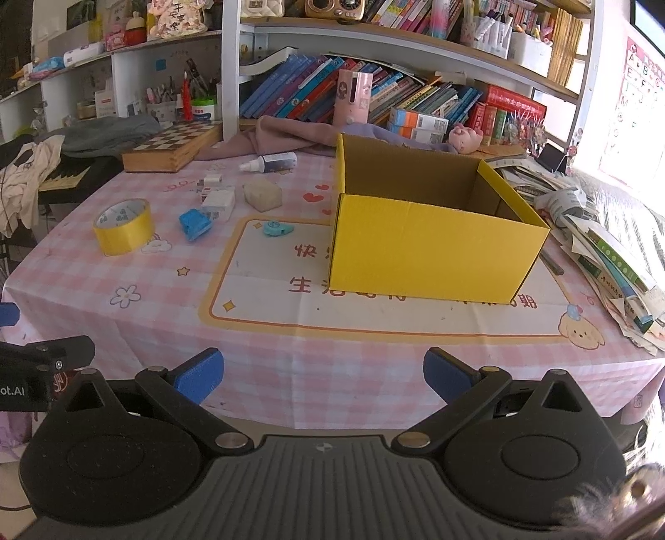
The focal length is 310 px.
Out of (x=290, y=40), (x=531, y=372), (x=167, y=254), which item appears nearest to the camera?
(x=531, y=372)

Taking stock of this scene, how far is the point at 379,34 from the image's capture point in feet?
1.888

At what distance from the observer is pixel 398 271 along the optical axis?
12.55 inches

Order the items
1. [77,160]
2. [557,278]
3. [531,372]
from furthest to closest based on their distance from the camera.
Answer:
[77,160] > [557,278] > [531,372]

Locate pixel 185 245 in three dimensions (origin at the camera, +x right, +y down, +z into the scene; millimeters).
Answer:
(-180, -42, 382)

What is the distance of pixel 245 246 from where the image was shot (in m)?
0.390

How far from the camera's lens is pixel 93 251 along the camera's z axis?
14.06 inches

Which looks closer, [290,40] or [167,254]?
[167,254]

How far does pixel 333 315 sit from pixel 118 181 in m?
0.545

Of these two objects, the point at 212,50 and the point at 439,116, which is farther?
the point at 212,50

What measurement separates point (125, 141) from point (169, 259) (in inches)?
18.62

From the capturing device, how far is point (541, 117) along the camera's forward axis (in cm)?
65.8

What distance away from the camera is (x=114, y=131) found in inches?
22.90

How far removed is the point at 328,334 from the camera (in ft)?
0.979

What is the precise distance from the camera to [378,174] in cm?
45.9

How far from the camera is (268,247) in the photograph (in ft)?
1.285

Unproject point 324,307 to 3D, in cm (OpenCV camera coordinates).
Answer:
(0.3, 3.2, 32.4)

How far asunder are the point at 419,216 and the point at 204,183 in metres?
0.373

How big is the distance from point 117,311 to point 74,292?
0.287ft

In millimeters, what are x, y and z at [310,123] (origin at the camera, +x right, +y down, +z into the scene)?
(-25, -348, 647)

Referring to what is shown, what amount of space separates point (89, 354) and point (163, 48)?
112.9cm

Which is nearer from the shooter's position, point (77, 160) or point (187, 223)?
point (187, 223)

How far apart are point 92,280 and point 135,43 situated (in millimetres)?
752
